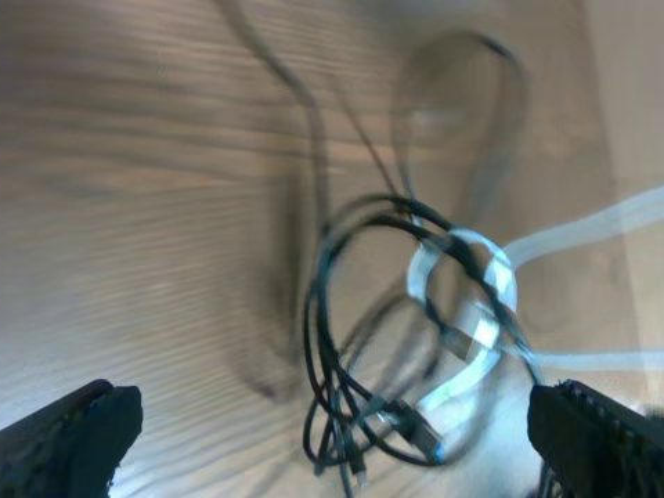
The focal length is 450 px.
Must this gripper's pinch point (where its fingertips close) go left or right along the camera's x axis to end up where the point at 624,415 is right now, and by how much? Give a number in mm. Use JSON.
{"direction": "right", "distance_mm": 49}

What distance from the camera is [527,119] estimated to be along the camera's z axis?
578 mm

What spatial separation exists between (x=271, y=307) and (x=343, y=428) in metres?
0.108

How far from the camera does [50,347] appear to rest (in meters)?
0.214

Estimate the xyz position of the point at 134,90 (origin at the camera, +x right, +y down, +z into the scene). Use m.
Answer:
(-0.111, -0.089, 0.252)

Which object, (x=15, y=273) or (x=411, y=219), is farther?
(x=411, y=219)

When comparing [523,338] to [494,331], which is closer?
[494,331]

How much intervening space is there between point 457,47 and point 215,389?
0.422 metres

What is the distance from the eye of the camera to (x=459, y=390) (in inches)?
16.78

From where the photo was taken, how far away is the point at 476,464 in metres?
0.435

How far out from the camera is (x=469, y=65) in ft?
1.625

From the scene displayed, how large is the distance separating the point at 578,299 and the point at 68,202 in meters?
0.642

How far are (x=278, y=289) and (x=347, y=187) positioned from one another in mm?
103

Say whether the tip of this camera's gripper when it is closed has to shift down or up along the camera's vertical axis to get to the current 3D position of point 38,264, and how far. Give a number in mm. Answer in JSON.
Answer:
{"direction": "up", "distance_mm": 26}

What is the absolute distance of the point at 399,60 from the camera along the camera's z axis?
0.411 meters

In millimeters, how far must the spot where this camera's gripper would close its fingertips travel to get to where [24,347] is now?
182

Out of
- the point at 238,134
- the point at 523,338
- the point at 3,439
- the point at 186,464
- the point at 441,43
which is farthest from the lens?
the point at 523,338

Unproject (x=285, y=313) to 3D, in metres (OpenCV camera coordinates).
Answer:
(-0.031, 0.044, 0.305)

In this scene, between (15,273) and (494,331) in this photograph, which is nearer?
(15,273)

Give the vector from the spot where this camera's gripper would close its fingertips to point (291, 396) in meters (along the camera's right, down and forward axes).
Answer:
(-0.027, 0.065, 0.206)

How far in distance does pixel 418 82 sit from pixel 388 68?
43mm

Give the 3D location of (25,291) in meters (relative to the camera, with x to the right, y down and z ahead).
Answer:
(-0.143, 0.020, 0.210)

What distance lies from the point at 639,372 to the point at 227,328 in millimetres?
819

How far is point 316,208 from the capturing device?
331 mm

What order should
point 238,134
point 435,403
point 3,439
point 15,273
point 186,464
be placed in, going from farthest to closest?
point 435,403 → point 238,134 → point 186,464 → point 15,273 → point 3,439

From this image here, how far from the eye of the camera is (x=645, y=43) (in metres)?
0.715

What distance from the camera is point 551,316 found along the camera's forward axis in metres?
0.572
